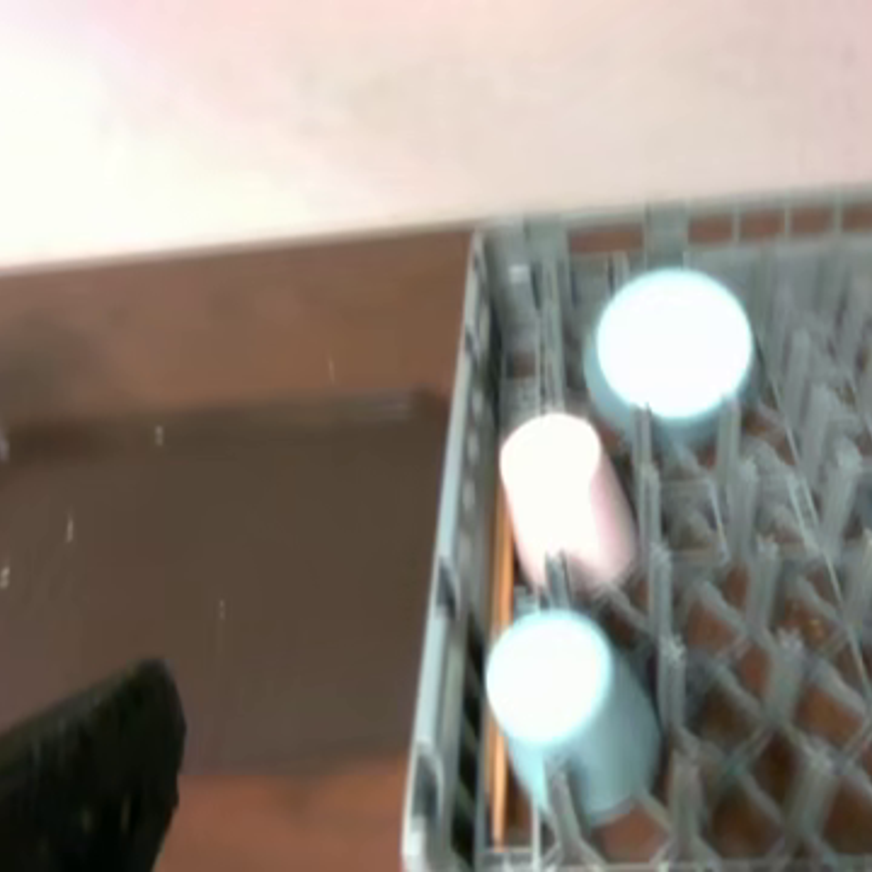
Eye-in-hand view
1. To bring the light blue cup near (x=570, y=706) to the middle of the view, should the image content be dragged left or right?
Left.
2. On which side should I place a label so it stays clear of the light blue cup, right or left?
Left.
